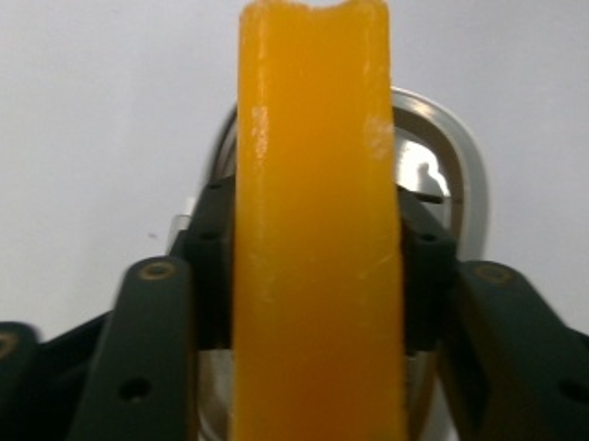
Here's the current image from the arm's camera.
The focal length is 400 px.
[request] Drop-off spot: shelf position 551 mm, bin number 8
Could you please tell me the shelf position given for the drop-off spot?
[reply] The shelf position is 551 mm.
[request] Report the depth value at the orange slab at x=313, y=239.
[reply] about 7.5 centimeters
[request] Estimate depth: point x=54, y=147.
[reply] about 17.2 centimeters
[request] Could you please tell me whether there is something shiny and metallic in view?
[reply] Yes, a shiny metal object with a rounded rim is visible.
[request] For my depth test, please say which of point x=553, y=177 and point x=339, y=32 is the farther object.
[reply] point x=553, y=177
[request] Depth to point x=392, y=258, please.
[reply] about 7.7 centimeters
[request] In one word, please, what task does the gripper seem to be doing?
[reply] Holding
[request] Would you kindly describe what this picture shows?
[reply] A black gripper holds a long orange block above a shiny, round-edged metal object on a pale surface.
